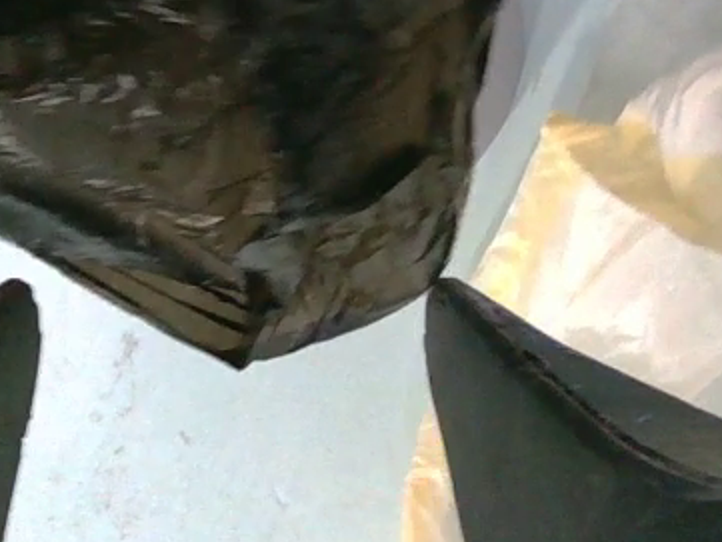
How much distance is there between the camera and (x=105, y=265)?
0.177 m

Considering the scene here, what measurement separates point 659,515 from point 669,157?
19.8 cm

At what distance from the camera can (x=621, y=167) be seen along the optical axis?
295mm

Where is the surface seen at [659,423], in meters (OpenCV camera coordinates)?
(0.028, 0.014, 0.091)

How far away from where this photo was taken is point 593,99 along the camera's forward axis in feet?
1.245

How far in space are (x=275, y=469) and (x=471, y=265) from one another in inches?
5.06

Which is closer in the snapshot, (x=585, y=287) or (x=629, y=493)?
(x=629, y=493)

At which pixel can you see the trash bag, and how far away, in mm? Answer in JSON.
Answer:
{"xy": [137, 11], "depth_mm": 145}

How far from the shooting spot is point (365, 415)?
39.7 centimetres

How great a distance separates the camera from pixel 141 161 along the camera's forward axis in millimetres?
152

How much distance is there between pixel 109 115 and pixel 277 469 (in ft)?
0.928

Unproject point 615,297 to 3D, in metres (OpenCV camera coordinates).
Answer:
(0.094, 0.009, 0.347)

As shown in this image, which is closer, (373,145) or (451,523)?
(373,145)

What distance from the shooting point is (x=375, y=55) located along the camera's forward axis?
9.4 cm

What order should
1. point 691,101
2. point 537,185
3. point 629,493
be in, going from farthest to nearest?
point 537,185, point 691,101, point 629,493

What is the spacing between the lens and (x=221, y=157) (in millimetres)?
153

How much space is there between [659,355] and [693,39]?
0.121 metres

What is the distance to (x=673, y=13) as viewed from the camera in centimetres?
35.5
